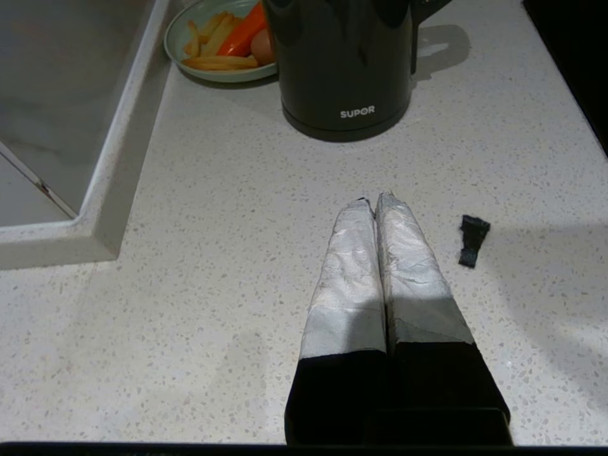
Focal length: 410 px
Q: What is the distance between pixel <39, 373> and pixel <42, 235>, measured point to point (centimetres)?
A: 10.8 centimetres
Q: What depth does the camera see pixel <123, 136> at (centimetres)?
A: 41.3 centimetres
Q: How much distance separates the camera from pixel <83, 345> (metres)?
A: 0.337 metres
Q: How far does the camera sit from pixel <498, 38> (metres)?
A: 0.467 metres
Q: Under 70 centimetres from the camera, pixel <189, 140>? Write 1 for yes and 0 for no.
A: 1
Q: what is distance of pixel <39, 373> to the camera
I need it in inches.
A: 13.0 inches
